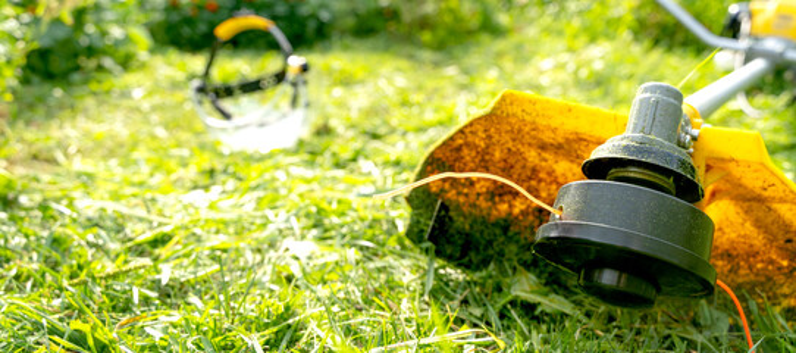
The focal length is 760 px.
[request] width of the black trimmer spool housing at <636, 212>? Answer in a sentence.
[reply] I'd put it at 102 mm.
[request] I want to know how far the orange cord at <467, 175> is from the camera. Answer in a sentence.
[reply] The depth is 543 mm.
